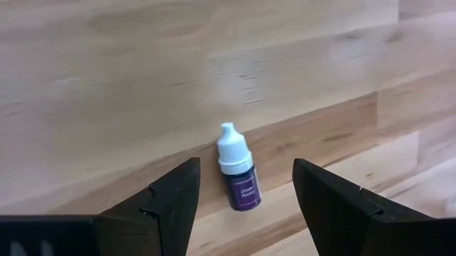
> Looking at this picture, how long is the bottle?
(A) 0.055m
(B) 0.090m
A
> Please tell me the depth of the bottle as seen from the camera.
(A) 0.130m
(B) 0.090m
A
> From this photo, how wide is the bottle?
0.019m
